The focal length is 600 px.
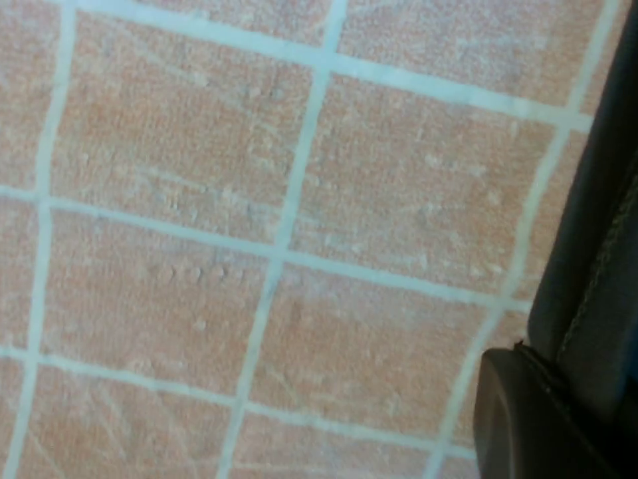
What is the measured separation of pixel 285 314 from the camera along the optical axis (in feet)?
0.430

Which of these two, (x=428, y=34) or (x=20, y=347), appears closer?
(x=428, y=34)

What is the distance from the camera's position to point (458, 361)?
13.5cm

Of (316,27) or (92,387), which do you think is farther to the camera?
(92,387)

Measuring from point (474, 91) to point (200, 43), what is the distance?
5.2cm

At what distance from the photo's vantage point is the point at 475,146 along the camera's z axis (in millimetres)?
119

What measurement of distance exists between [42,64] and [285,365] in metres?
0.079

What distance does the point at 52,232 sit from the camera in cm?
12.4

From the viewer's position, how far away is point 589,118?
118mm

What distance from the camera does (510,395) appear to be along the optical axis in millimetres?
99

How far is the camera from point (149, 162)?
0.392 ft

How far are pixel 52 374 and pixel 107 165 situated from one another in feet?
0.168

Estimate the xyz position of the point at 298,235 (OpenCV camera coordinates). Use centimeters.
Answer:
(-0.4, -0.1, 12.5)

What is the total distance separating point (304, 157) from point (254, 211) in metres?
0.015

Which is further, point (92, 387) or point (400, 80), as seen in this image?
point (92, 387)

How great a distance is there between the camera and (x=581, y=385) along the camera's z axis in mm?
103

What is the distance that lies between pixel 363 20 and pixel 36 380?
0.105 metres

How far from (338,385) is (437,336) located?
25mm

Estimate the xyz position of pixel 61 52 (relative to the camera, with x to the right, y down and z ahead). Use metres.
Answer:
(-0.048, -0.035, 0.113)

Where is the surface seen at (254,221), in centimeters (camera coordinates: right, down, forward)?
(-1.3, -0.4, 12.4)

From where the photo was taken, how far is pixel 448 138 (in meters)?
0.119
